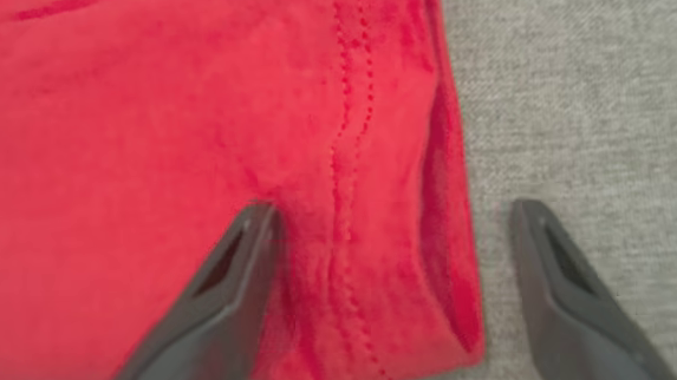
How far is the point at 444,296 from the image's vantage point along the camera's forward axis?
9.3cm

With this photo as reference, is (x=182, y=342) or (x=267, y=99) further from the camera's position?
(x=267, y=99)

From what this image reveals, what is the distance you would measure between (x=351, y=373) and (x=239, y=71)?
0.06 meters

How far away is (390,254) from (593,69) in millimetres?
50

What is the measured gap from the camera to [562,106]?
0.331 ft

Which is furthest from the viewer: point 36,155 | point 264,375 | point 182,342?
point 36,155

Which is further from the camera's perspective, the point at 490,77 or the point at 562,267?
the point at 490,77

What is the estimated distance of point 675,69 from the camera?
9.7 centimetres

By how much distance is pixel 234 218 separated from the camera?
10.1 centimetres

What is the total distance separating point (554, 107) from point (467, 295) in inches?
1.46

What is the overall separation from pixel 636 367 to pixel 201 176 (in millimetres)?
82

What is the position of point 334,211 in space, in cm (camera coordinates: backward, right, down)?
(-10.2, 0.0, 0.4)

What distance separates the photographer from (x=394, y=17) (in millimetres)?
110

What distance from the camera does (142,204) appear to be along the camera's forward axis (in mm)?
117

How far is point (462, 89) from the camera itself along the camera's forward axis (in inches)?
4.24

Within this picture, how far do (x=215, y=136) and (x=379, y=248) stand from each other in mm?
42

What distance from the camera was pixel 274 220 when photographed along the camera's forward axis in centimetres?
10.3

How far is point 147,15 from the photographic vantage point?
12.4cm

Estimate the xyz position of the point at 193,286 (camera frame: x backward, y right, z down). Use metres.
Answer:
(-0.088, -0.021, 0.014)

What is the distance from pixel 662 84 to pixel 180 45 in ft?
0.30

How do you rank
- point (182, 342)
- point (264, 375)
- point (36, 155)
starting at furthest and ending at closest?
point (36, 155), point (264, 375), point (182, 342)

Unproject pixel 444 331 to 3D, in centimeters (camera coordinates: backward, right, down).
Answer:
(-8.8, 1.6, 2.1)
